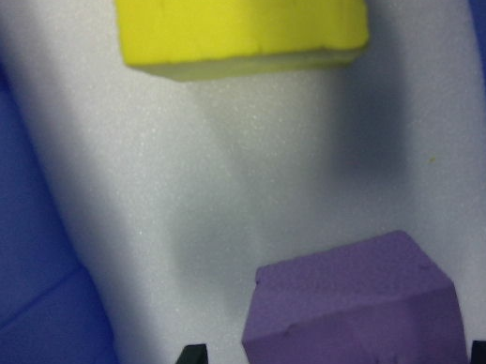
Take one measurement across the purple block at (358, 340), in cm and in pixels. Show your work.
Physical span ≈ 6.4 cm
Opposite edges: (249, 360), (461, 322)
Apparent span = √((461 - 249)² + (360 - 322)²) = 215 px
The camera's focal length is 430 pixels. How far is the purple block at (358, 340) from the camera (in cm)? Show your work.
Depth = focal length × physical span / apparent span = 430 × 6.4 / 215 = 12.8 cm
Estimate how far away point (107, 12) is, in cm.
15.6
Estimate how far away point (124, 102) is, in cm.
16.0
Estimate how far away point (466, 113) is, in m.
0.164
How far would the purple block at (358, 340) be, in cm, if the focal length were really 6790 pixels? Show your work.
Depth = focal length × physical span / apparent span = 6790 × 6.4 / 215 = 202.1 cm
